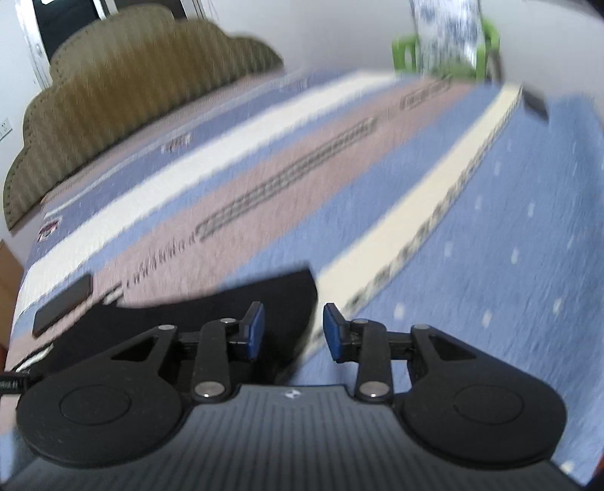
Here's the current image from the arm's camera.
the spot at <143, 87>–the spot at <427, 205> distance (cm): 170.4
the spot at <495, 130>–the spot at <267, 143> distance (cm): 48.1
the spot at <96, 167>–the spot at <442, 118> distance (cm): 140.7
viewer distance to the spot at <143, 87> (cm): 130.3
the spot at <96, 167> distance from viewpoint (cm): 107.8
the spot at <427, 205> depth (from camera) (cm): 30.8
the spot at <267, 143> distance to camera (cm): 59.9
distance from camera to the spot at <388, 419> (cm): 4.6
